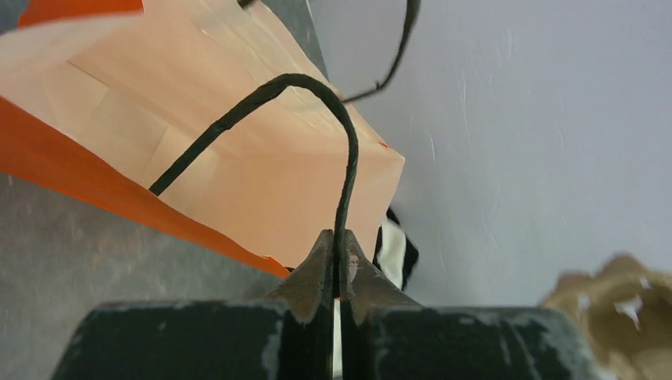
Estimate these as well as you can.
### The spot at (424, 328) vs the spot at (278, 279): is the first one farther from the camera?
no

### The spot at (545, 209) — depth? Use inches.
23.5 inches

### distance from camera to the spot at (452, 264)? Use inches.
28.6 inches

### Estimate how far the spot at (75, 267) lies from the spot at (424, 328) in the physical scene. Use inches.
15.2 inches

